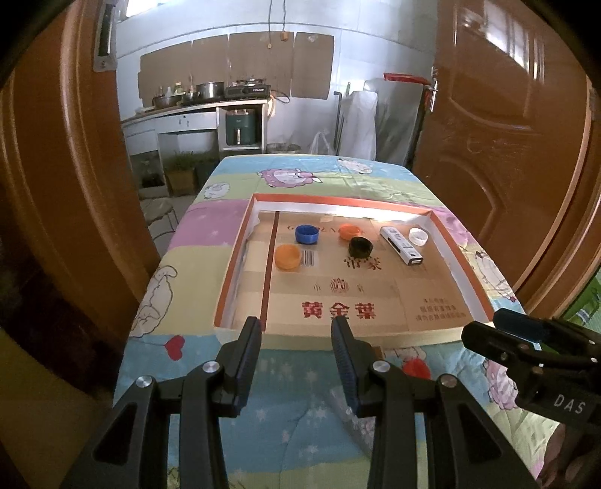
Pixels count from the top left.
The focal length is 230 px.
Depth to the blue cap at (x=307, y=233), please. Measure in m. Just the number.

0.296

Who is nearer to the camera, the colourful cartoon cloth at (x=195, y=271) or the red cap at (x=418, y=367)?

red cap

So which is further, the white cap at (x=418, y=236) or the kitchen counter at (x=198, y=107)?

kitchen counter

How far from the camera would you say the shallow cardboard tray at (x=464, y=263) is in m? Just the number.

0.256

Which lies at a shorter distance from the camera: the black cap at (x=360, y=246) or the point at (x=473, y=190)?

black cap at (x=360, y=246)

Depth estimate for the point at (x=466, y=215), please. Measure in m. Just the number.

0.661

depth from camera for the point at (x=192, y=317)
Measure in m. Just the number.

0.210

